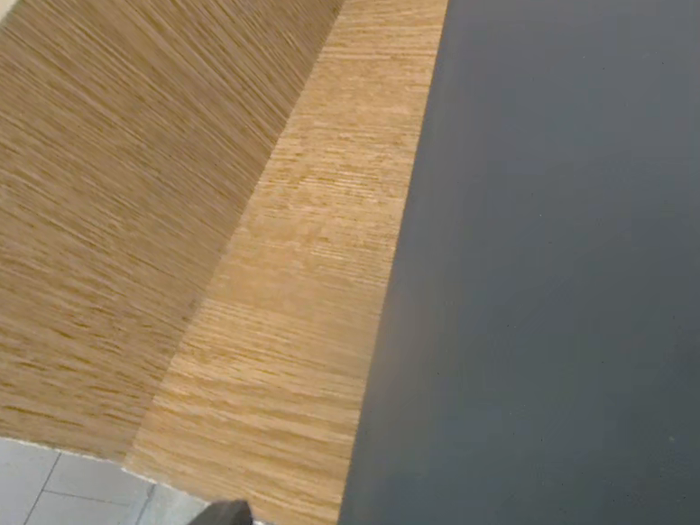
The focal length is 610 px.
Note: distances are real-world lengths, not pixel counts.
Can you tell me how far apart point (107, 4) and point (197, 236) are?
2.51 inches

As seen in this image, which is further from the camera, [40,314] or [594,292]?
[40,314]

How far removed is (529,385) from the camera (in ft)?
0.343

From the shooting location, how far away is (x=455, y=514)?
10.4cm

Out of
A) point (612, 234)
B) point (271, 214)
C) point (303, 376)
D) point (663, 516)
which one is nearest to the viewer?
point (663, 516)

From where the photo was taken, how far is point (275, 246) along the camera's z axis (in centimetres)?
19.5

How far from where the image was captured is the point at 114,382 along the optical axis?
0.192 metres

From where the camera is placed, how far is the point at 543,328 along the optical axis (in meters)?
0.107

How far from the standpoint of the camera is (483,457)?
0.105m

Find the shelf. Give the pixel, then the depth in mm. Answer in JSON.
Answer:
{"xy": [102, 174], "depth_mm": 180}

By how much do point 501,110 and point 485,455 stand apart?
69 millimetres

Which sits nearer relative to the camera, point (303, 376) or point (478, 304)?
point (478, 304)

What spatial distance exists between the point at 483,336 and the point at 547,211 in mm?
26

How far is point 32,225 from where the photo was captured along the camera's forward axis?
17.1 cm

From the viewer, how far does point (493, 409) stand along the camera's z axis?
107mm

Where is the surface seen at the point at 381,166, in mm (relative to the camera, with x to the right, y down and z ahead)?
(10, -27, 184)

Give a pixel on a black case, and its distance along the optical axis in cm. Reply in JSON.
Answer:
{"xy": [571, 222], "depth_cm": 11.2}

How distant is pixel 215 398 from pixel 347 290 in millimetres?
44

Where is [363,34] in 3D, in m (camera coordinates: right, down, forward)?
(0.005, -0.074, 0.213)
